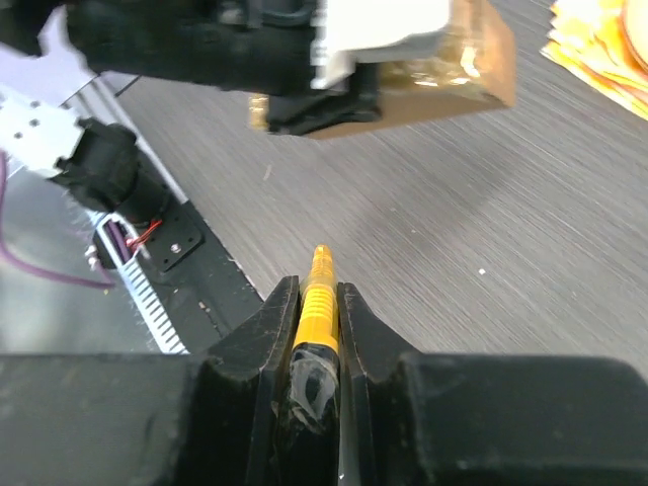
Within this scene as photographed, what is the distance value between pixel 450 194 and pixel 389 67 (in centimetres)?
23.5

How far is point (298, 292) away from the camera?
126 mm

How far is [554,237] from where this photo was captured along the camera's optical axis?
384mm

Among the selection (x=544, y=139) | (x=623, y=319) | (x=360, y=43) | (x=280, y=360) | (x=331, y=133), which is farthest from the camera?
(x=544, y=139)

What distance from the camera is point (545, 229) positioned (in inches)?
15.31

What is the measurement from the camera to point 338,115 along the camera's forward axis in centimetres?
23.5

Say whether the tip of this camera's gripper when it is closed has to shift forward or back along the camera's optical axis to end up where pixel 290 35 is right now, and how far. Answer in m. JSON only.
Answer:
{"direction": "forward", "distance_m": 0.053}

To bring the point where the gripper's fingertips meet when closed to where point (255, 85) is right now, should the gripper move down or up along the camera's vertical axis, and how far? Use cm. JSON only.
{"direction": "up", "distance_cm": 10.3}

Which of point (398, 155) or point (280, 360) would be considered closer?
point (280, 360)

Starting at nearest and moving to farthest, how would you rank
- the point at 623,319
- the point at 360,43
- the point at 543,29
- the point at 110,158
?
the point at 360,43 < the point at 623,319 < the point at 110,158 < the point at 543,29

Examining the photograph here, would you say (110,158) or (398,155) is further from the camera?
(398,155)

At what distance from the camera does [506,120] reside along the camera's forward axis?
0.439 m

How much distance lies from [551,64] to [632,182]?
16.5 cm

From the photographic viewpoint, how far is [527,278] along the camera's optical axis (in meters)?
0.378

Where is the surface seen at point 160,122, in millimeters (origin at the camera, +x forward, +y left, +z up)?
(585, 245, 179)

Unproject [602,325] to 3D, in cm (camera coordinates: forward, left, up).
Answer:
(34.8, -24.6, -7.4)

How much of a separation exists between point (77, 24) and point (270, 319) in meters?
0.163

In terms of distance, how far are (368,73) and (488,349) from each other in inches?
11.05

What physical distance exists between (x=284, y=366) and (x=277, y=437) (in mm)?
13

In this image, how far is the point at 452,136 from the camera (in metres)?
0.450

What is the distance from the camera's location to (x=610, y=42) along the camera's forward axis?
41.0 centimetres

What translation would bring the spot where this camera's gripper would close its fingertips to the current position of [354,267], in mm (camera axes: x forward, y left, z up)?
(279, -34, -9)

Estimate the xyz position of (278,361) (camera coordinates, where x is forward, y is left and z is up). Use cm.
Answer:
(7.5, 0.9, -2.3)

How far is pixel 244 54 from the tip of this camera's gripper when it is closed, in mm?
128

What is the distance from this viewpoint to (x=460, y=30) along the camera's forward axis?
0.195 meters

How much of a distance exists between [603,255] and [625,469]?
1.357 ft
